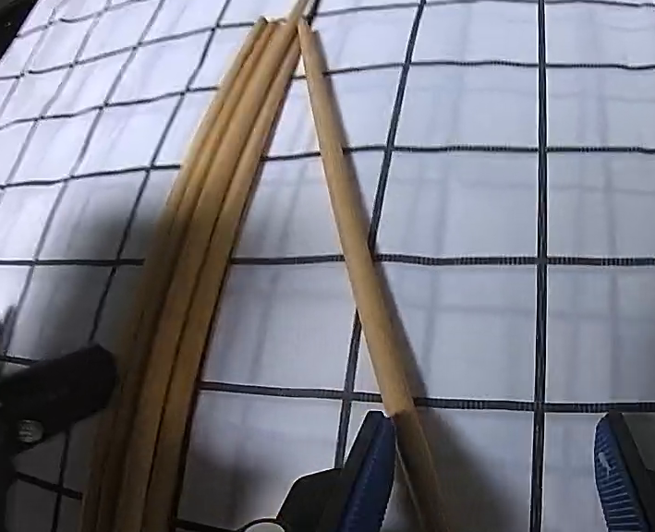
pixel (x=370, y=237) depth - 16.2 centimetres
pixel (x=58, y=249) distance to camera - 20.7 centimetres
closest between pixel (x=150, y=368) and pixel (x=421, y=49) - Pixel (x=150, y=368)
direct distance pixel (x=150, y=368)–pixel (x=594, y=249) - 13.2 centimetres
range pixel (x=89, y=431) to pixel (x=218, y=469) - 5.1 centimetres
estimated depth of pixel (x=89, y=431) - 16.3 centimetres
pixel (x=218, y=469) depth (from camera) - 14.3 centimetres
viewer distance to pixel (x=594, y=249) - 13.8 centimetres
